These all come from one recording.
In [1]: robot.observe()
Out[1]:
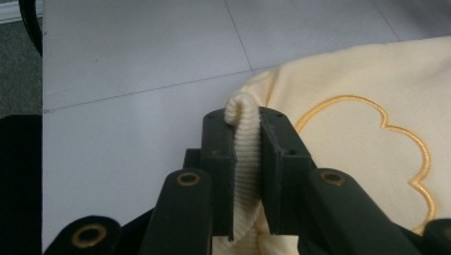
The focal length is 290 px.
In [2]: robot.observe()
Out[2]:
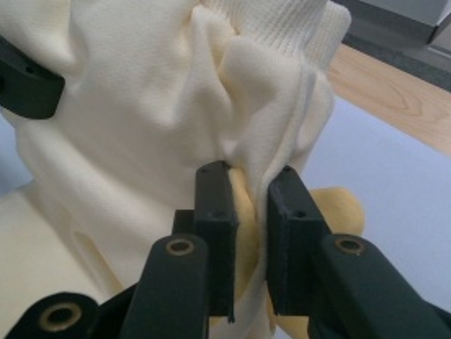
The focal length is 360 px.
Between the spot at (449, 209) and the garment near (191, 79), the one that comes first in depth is the garment near (191, 79).
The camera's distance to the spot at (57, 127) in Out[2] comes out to 131 mm.
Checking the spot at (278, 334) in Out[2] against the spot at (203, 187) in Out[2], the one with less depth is the spot at (203, 187) in Out[2].
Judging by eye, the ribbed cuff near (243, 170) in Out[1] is 93 mm from the camera.
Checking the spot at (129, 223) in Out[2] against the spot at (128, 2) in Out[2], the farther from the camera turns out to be the spot at (129, 223) in Out[2].
